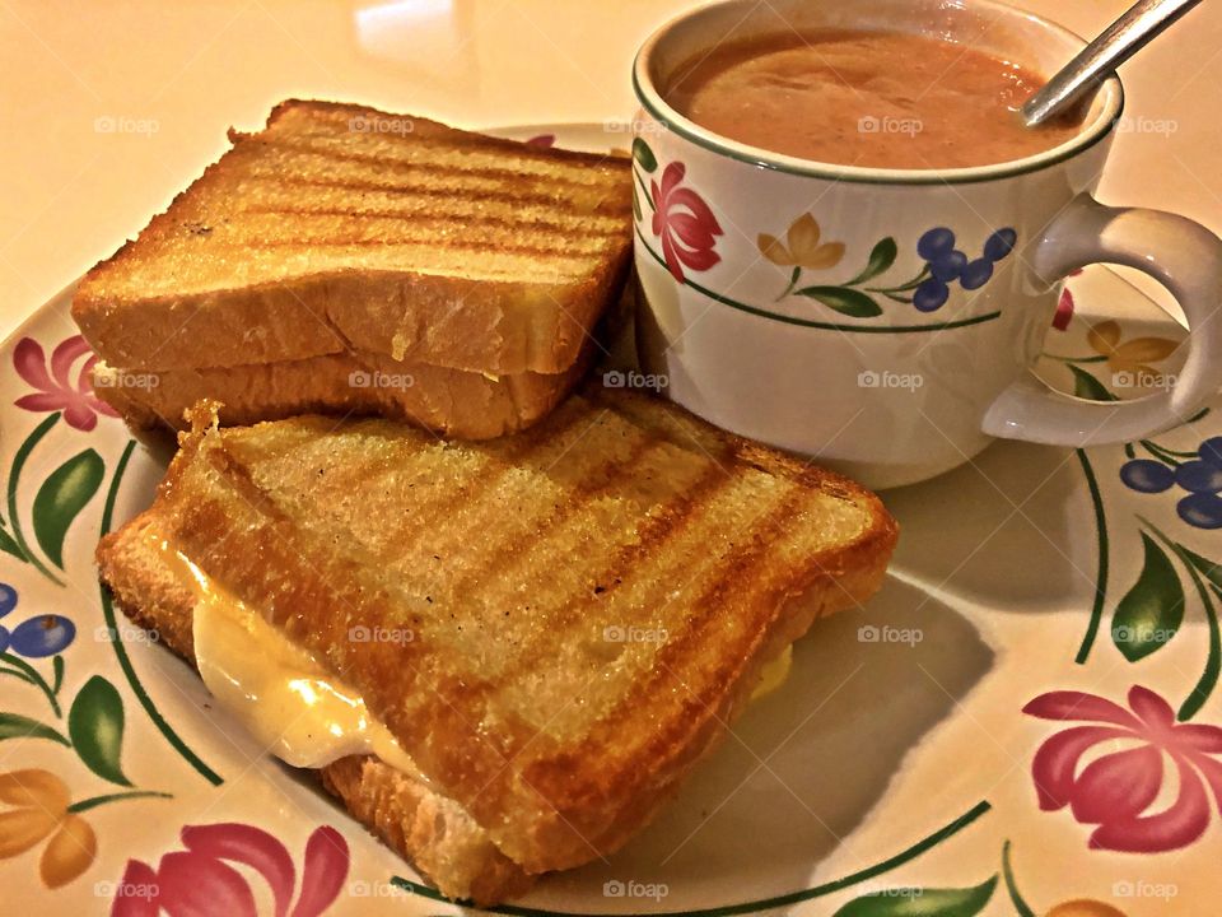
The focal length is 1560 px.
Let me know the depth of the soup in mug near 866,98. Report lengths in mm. It's about 272 mm away.
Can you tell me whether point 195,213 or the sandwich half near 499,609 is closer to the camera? Going with the sandwich half near 499,609.
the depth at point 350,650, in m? The depth is 0.247 m.
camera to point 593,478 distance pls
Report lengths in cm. The depth is 27.9 cm.
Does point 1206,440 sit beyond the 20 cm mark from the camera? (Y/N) Y
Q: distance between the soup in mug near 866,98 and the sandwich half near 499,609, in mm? The distance is about 109 mm.
